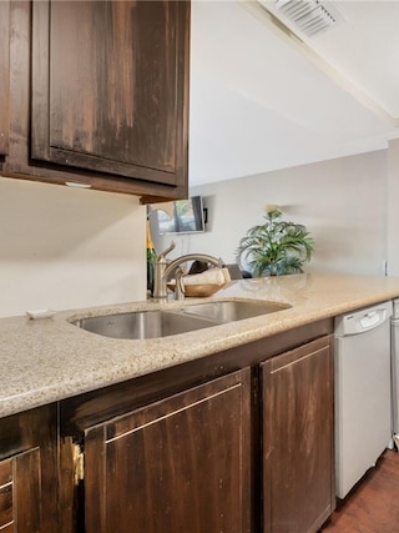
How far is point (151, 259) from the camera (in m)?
1.562
